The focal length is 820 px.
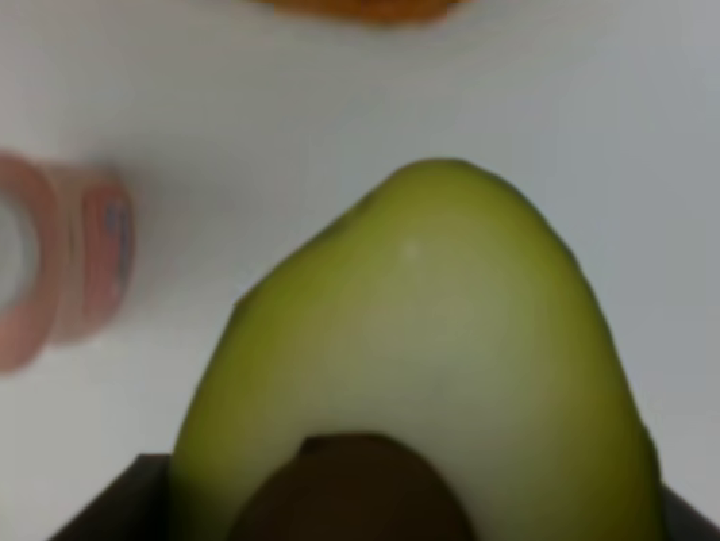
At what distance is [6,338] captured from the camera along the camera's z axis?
0.623 feet

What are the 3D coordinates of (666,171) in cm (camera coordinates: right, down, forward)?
(11.5, -3.7, 31.2)

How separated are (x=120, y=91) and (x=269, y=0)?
0.084 metres

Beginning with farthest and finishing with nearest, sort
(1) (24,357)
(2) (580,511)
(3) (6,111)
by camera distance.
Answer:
(3) (6,111) → (1) (24,357) → (2) (580,511)

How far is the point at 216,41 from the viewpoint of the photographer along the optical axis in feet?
0.953

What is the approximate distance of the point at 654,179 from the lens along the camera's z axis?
12.28 inches

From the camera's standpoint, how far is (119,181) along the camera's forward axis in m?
0.290

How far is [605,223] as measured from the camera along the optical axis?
311 mm

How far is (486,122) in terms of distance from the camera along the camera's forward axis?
303 millimetres

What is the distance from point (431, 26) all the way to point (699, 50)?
0.101 m

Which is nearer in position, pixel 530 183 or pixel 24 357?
pixel 24 357

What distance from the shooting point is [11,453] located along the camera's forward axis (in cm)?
29.2

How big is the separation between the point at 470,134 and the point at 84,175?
0.135 metres

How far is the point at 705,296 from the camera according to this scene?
317mm

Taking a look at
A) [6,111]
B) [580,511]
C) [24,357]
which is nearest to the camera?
[580,511]

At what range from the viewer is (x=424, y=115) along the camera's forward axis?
301mm

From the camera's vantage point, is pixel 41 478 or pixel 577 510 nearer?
pixel 577 510

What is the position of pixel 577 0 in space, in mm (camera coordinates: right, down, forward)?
(79, -98, 303)

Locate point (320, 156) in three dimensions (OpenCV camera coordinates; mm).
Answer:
(-14, -41, 298)

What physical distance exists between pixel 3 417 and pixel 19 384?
0.013 m

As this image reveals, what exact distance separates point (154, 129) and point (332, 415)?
0.220m

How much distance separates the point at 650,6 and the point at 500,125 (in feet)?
0.230

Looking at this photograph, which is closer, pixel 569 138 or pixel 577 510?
pixel 577 510
